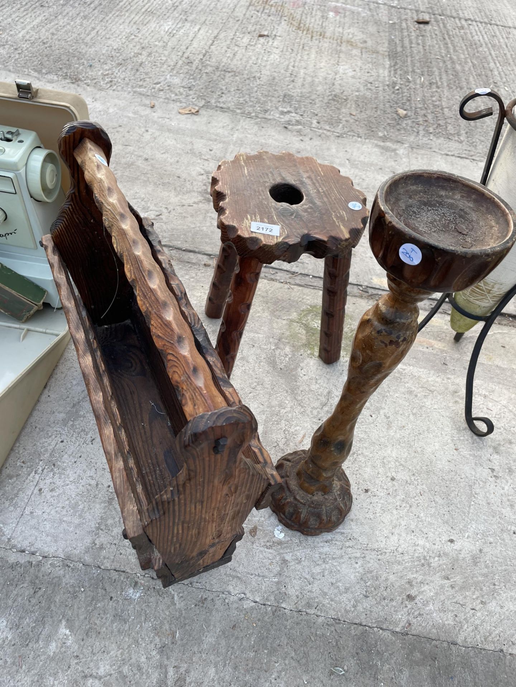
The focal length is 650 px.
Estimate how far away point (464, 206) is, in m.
0.94
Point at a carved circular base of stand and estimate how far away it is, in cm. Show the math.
Position in the image: (309, 504)
Edge pixels: (276, 469), (343, 521)
Apparent span = sqrt((343 - 276)**2 + (521 - 469)**2) = 85 px
True span ~ 16.0 cm
Depth = focal length * true span / apparent span = 650 * 16.0 / 85 = 122.4 cm
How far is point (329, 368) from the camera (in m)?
1.55
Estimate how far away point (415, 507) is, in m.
1.31
